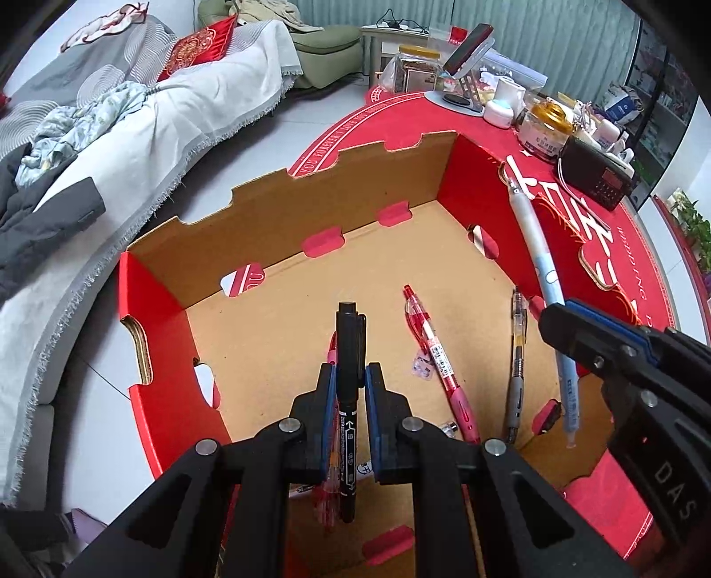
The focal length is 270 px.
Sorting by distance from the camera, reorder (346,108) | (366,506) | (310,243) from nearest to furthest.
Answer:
1. (366,506)
2. (310,243)
3. (346,108)

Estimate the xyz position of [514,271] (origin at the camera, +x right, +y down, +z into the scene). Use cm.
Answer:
(15.4, -2.9, 21.9)

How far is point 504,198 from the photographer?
19.4 centimetres

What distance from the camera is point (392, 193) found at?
235 millimetres

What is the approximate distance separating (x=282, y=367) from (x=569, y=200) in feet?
1.54

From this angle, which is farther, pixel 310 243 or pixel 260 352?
pixel 310 243

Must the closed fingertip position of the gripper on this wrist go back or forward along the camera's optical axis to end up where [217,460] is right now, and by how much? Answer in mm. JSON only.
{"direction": "back", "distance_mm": 70}

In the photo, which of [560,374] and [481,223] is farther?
[481,223]

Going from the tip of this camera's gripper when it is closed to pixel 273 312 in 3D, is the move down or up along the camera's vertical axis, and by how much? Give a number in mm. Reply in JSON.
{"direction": "up", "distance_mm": 28}

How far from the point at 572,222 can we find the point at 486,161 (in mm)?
227

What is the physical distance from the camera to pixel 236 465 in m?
0.06

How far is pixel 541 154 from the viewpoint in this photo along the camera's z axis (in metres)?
0.35

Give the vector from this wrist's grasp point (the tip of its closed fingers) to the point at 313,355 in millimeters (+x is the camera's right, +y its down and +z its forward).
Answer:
(-25, 3, 62)

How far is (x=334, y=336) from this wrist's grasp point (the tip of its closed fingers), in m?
0.06

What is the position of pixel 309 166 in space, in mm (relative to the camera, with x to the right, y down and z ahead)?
(-49, -169, 305)

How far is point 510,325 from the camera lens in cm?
20.4

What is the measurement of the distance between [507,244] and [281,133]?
52.64 inches

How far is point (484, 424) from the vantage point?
0.17 metres

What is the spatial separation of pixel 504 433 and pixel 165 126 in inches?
39.51

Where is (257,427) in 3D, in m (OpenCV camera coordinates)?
(-0.063, 0.086, 0.167)

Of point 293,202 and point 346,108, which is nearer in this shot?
point 293,202

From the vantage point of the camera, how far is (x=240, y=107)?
2.751 feet

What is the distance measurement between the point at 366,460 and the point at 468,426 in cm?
7.2

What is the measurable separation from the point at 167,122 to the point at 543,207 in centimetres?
94.2

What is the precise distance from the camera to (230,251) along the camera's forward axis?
0.627 ft

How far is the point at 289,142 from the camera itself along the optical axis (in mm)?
1118

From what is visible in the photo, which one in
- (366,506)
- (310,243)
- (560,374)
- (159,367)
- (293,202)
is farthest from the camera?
(310,243)
